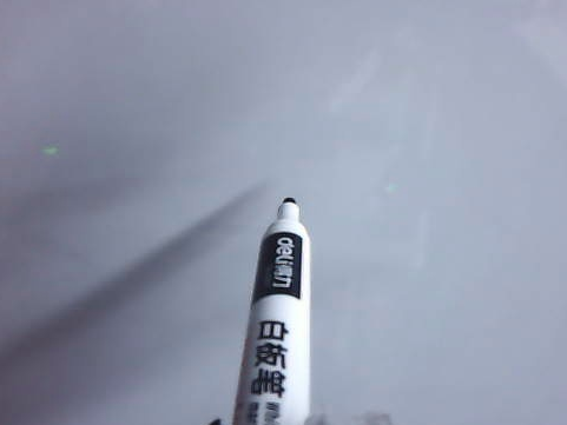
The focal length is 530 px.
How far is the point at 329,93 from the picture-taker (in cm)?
20.3

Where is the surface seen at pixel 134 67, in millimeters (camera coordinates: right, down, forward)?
(-58, -56, 215)

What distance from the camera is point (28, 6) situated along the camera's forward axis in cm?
21.2

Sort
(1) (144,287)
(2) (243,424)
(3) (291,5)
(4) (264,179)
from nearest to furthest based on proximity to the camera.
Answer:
1. (2) (243,424)
2. (3) (291,5)
3. (4) (264,179)
4. (1) (144,287)

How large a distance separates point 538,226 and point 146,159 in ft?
0.55

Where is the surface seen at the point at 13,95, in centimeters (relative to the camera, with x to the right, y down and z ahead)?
(-11.2, -4.8, 23.3)

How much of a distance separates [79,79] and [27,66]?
2.2 cm

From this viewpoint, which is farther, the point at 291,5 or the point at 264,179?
the point at 264,179

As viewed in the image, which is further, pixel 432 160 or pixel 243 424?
pixel 432 160

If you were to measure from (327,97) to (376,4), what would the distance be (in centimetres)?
3.8

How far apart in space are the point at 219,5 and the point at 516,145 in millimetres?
121

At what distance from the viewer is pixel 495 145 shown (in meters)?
0.20

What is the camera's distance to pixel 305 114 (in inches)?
8.26

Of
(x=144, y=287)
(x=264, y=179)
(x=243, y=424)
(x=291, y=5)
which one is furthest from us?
(x=144, y=287)

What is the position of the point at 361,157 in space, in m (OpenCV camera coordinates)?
(0.031, -0.022, 0.214)

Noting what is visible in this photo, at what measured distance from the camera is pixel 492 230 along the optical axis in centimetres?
21.9

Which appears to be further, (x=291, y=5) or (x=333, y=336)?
(x=333, y=336)

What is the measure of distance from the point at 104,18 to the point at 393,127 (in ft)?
0.38

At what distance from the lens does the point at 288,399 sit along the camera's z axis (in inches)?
3.71

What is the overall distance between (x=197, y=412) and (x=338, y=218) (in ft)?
0.53

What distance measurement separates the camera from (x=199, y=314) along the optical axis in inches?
10.91

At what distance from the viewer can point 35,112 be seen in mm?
235

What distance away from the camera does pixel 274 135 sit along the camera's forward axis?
217 mm
